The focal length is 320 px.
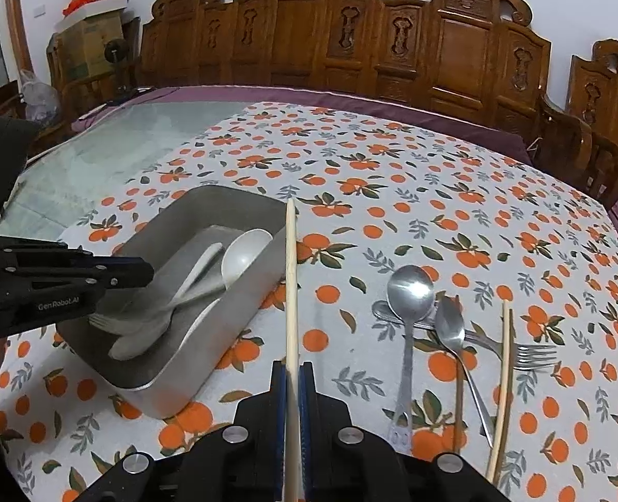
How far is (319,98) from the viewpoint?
1.13m

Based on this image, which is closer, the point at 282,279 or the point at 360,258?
the point at 282,279

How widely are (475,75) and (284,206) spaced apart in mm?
1155

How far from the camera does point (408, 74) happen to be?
107.8 centimetres

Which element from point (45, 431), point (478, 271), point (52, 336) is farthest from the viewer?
point (478, 271)

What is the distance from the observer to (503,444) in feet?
0.56

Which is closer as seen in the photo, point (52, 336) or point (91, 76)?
point (52, 336)

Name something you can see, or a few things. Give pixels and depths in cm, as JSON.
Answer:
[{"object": "orange-print tablecloth", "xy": [397, 194], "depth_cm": 40.5}, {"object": "steel fork", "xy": [534, 354], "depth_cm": 22.7}]

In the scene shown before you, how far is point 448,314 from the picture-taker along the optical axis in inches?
9.32

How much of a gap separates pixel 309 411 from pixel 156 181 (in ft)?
1.48

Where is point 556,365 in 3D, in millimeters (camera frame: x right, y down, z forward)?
(236, 96, 218)

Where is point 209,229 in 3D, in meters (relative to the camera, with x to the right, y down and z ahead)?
(-0.110, -0.026, 0.343)

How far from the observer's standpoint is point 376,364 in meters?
0.23

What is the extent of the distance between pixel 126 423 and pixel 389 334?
0.22 meters

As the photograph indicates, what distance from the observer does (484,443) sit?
0.573 feet

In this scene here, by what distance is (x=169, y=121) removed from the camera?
676 millimetres

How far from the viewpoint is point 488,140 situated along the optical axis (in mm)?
923

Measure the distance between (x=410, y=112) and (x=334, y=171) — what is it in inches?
31.22
